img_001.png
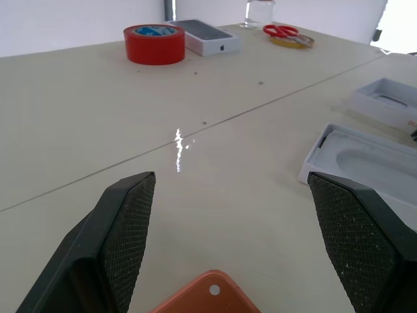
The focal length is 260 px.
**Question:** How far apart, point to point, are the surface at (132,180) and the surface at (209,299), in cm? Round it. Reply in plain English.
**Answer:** The distance of the surface at (132,180) from the surface at (209,299) is about 9 centimetres.

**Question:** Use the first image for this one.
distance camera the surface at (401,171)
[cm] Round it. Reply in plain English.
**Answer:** The z-distance from the camera to the surface at (401,171) is 25 centimetres.

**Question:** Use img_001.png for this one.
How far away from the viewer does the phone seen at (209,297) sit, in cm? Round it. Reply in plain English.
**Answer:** Relative to the camera, the phone seen at (209,297) sits at a depth of 14 centimetres.

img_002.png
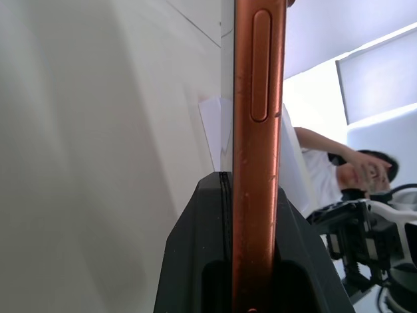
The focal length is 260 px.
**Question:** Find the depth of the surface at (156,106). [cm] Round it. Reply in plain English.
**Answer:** Along the camera's viewing axis, the surface at (156,106) is 18 centimetres out.

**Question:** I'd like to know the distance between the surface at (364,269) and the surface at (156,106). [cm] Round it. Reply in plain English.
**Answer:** The estimated distance from the surface at (156,106) to the surface at (364,269) is 24 centimetres.

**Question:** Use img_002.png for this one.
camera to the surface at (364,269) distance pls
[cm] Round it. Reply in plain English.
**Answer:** The surface at (364,269) is at a depth of 24 centimetres.

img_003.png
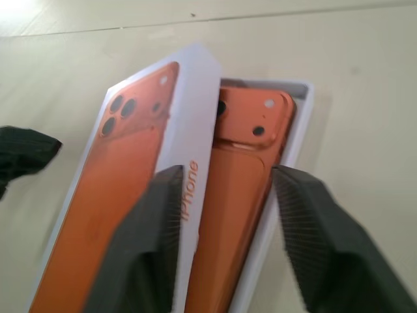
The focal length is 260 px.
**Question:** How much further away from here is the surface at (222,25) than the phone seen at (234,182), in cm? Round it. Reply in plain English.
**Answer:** The surface at (222,25) is more remote from the camera than the phone seen at (234,182) by 11 centimetres.

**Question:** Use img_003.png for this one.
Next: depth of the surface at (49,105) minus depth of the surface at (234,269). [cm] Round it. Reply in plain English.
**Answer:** The surface at (49,105) sits deeper in the scene than the surface at (234,269), by 18 centimetres.

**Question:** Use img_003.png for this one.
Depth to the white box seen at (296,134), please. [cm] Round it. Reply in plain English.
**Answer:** The white box seen at (296,134) sits 16 centimetres from the camera.

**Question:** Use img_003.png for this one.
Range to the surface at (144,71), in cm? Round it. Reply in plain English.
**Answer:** Measured from the camera, the surface at (144,71) is 17 centimetres away.

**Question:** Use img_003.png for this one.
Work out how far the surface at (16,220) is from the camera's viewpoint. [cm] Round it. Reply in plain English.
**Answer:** The range from the camera to the surface at (16,220) is 22 centimetres.

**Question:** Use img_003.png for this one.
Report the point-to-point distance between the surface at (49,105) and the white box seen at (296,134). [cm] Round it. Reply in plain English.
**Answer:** The vector from the surface at (49,105) to the white box seen at (296,134) has a length of 28 centimetres.

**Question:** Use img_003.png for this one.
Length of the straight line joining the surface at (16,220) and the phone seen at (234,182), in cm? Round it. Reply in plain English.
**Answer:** The estimated distance from the phone seen at (234,182) to the surface at (16,220) is 20 centimetres.

